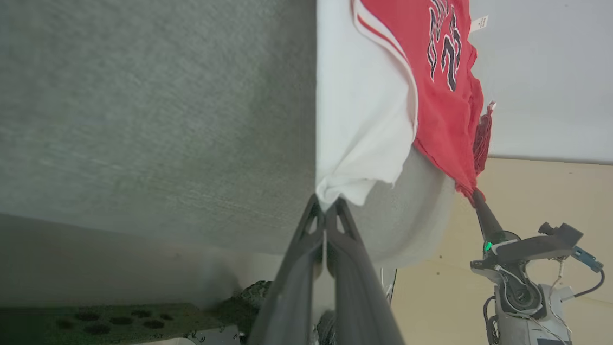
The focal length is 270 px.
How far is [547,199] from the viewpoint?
1.095 meters

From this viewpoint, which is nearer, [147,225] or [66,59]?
[66,59]

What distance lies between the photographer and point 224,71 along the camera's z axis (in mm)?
127

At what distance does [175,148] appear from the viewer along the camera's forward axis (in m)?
0.118

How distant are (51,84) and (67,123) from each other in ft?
0.040

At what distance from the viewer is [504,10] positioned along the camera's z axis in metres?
0.636

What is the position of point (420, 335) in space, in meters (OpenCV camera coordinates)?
(0.561, 0.799, 1.183)

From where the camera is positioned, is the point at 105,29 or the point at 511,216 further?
the point at 511,216

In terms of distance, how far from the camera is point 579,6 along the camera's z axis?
0.571 m

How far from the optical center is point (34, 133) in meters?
0.084

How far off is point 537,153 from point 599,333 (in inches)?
30.44

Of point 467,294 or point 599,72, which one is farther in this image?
point 467,294

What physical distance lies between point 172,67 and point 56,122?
4.4 centimetres

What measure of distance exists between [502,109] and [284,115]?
1.121 metres

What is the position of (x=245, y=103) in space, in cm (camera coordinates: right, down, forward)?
(-3.1, -3.5, 13.9)

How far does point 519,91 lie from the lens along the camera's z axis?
34.24 inches

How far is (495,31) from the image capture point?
0.698 metres
